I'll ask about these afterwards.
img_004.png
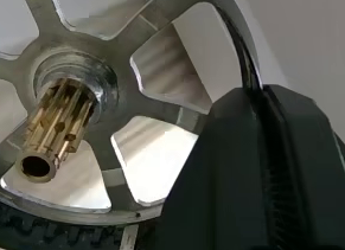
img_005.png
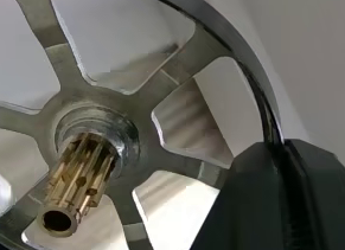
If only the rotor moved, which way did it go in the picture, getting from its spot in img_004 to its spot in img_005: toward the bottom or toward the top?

toward the bottom

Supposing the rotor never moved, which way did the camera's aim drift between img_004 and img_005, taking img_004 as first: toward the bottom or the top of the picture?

the top

